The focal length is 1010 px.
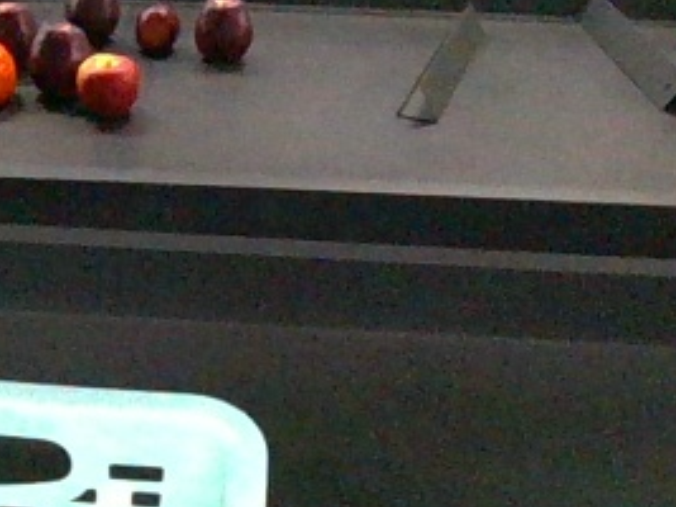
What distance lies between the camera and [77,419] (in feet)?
1.424

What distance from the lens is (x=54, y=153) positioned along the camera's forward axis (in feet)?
3.518

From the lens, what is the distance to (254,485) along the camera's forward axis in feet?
1.322

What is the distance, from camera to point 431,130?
1195 mm

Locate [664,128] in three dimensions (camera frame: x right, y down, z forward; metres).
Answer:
(0.381, -0.147, 1.247)

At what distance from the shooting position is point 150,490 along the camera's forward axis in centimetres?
45.2

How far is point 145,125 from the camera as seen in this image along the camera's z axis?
1150mm

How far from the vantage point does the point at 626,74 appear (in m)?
1.397

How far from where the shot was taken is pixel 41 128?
1131 mm

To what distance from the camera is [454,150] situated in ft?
3.769
